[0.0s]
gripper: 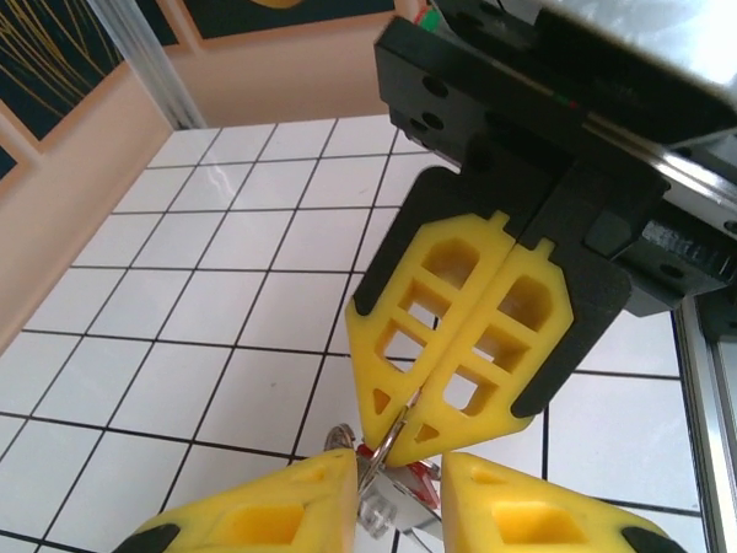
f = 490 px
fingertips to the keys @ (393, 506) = 1.3 inches
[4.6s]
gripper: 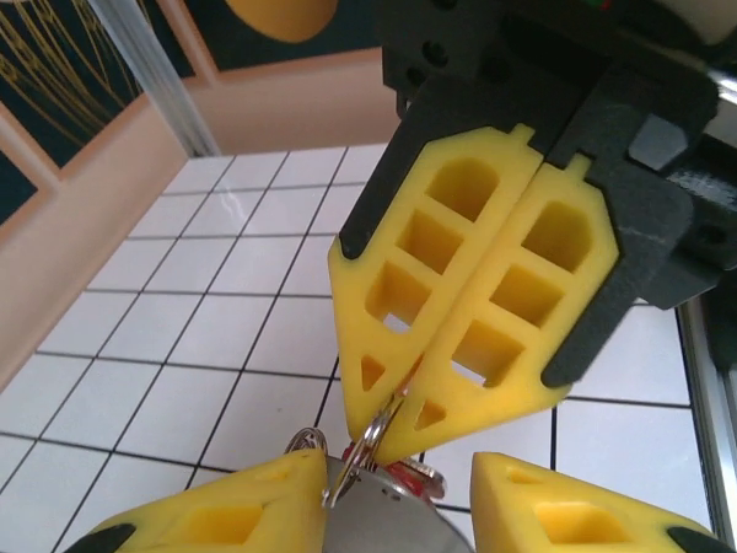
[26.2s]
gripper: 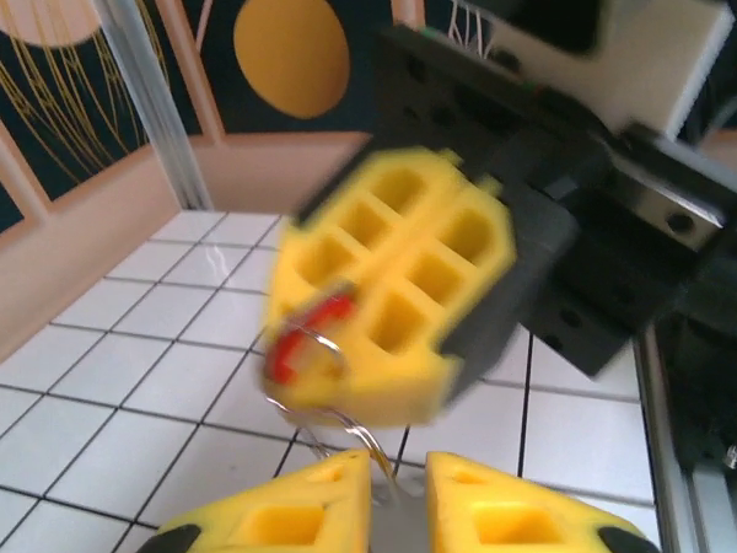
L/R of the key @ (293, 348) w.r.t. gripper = Left
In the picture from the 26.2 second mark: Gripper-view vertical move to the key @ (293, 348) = Up
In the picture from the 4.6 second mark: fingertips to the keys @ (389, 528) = 0.6 inches
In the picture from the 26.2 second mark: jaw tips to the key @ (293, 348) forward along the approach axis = 0.5 inches
